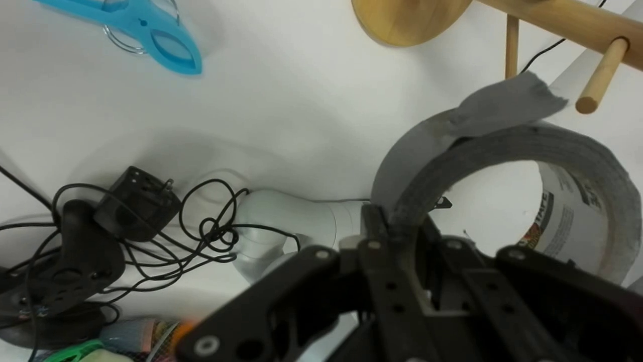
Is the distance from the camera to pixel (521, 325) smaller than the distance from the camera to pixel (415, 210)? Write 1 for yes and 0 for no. 1
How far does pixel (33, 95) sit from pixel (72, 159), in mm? 68
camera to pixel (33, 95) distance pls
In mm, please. 301
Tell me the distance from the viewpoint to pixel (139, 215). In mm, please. 351
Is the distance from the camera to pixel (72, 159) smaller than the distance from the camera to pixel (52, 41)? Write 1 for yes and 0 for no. 0
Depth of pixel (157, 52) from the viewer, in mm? 304
